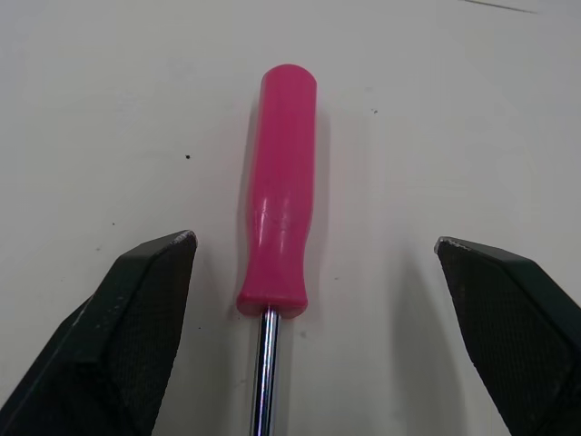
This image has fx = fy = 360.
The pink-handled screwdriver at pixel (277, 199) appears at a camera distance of 10.4 centimeters.
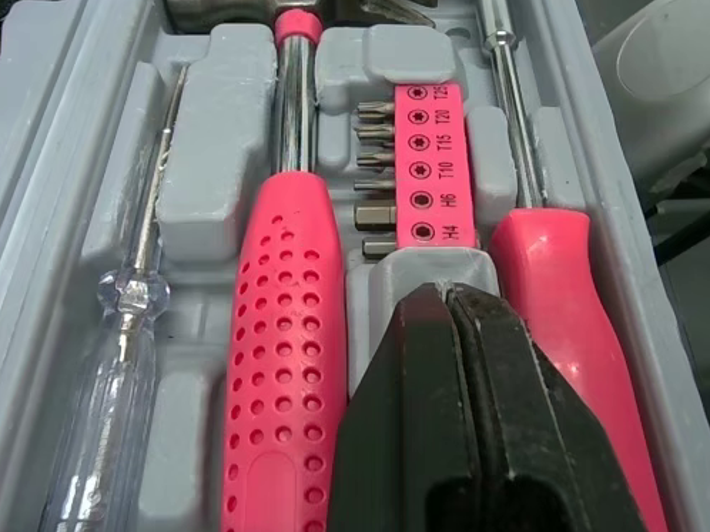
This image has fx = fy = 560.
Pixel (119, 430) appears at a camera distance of 10.0 centimeters.
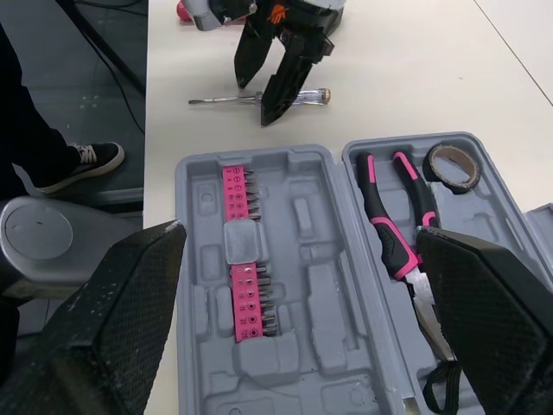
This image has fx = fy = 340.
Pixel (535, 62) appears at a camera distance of 35.4 centimeters.
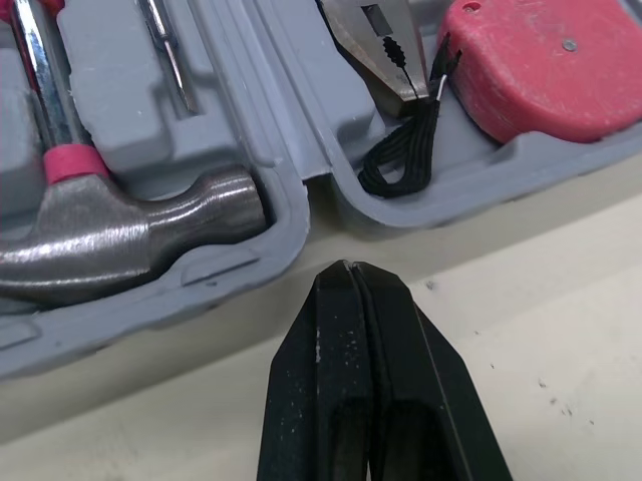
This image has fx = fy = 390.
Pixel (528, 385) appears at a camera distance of 9.8 centimeters.
